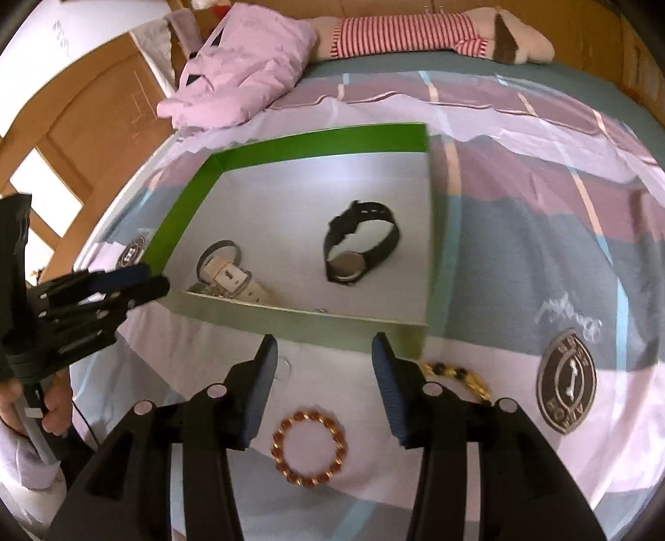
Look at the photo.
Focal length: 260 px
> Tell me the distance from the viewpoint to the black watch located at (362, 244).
24.7 cm
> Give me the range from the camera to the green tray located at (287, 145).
27.5 cm
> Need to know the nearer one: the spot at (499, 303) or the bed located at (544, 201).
the spot at (499, 303)
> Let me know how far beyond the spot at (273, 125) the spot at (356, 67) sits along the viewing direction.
13.7 cm
